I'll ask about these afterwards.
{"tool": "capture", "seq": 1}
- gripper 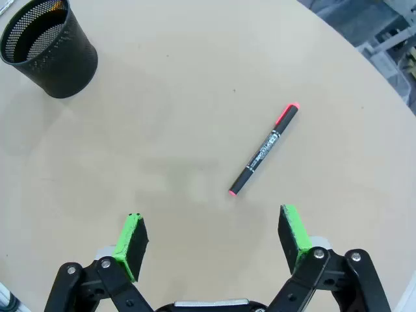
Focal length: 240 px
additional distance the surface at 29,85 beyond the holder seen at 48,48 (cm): 7.9
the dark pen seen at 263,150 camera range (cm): 25.2
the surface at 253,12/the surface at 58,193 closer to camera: surface at 58,193
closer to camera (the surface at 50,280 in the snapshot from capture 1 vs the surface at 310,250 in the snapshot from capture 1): surface at 310,250 in the snapshot from capture 1
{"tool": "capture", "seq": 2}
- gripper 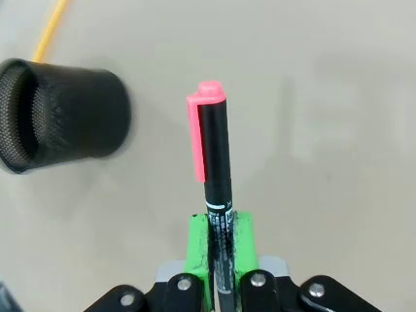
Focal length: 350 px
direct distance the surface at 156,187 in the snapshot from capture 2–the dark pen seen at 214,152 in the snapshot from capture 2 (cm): 18.7
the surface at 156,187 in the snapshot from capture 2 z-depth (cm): 29.9
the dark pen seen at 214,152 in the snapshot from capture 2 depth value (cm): 11.9
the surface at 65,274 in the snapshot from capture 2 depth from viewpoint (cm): 35.5
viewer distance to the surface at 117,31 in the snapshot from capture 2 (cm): 29.6
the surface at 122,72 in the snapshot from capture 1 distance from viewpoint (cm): 24.4
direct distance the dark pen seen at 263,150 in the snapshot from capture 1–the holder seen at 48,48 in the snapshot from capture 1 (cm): 23.3
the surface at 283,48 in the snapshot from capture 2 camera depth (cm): 24.7
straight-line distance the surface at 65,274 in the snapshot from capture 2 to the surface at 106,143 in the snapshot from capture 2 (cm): 17.8
